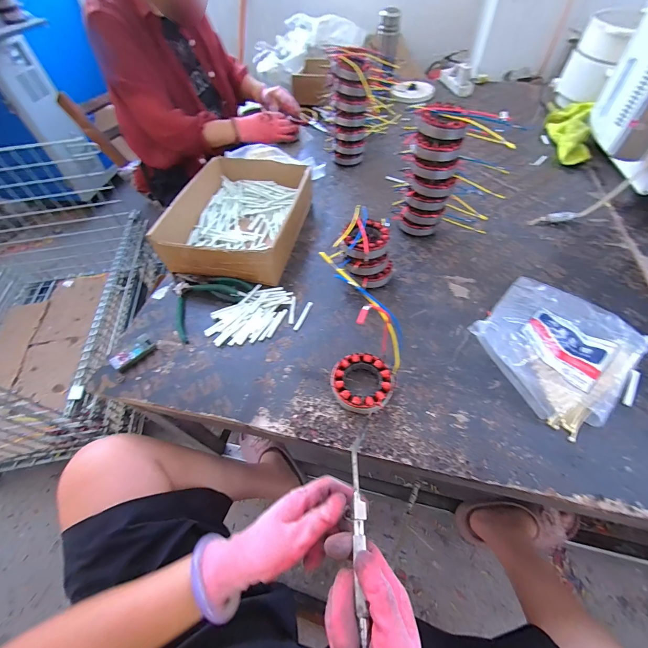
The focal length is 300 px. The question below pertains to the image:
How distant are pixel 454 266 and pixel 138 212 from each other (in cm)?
105.1

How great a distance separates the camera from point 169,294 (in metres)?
0.568

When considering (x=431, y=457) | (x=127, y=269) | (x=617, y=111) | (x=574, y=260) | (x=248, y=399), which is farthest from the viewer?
(x=127, y=269)

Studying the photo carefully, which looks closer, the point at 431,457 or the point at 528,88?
the point at 431,457

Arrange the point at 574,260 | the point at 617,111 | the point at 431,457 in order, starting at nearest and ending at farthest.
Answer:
the point at 431,457 → the point at 574,260 → the point at 617,111

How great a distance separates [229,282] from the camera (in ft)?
1.908

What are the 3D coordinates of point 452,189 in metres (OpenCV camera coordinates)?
(0.244, -0.257, 0.566)

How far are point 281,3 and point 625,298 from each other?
193.9 centimetres

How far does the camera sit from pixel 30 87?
127.1 centimetres

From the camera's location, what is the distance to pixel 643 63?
0.662 metres

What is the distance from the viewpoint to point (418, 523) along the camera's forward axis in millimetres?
805

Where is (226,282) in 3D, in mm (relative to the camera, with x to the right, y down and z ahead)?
(-190, -81, 579)

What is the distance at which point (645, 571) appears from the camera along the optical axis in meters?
0.709

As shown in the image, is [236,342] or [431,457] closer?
[431,457]

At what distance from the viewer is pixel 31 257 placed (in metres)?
1.162

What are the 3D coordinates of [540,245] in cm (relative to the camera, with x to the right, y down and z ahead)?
(44.8, -16.2, 61.5)

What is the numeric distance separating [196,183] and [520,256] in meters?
0.693

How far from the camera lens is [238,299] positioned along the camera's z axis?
551 millimetres

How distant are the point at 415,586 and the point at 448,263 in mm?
784

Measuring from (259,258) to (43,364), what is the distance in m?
1.015

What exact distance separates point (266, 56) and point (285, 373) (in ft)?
4.844

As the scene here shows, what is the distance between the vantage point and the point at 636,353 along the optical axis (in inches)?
17.76

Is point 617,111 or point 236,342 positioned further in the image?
point 617,111
